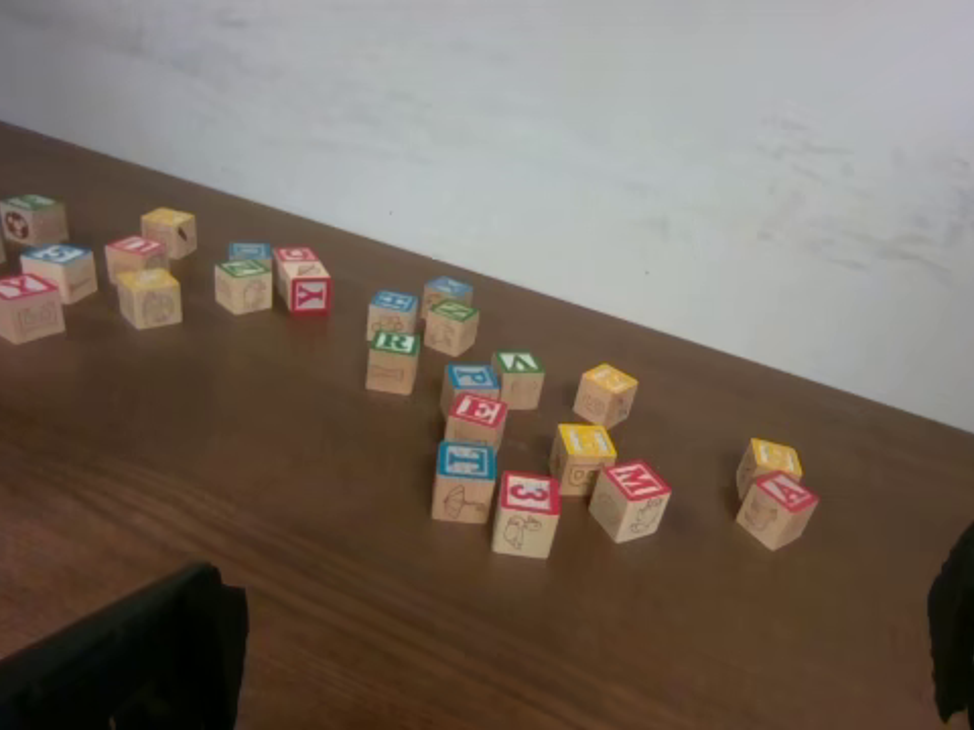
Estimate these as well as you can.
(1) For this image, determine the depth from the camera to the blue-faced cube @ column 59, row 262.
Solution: 44.4 cm.
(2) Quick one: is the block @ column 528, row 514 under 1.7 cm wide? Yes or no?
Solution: No.
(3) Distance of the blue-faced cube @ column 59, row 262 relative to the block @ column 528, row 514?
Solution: 37.4 cm.
